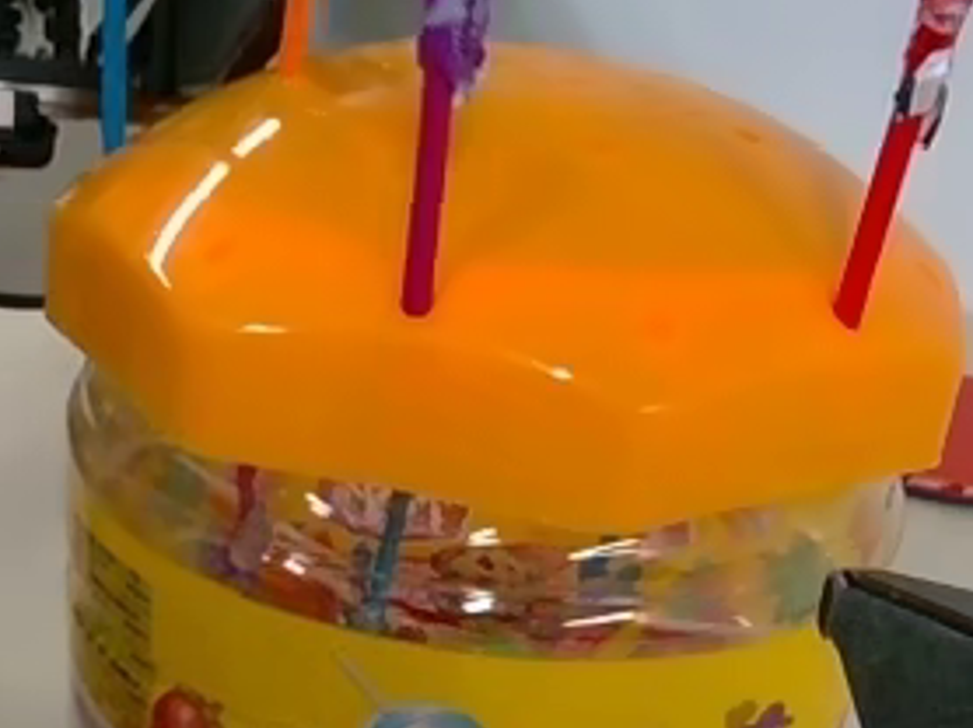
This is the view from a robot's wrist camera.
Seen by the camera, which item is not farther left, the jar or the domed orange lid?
the domed orange lid

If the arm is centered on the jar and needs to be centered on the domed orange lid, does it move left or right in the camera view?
right

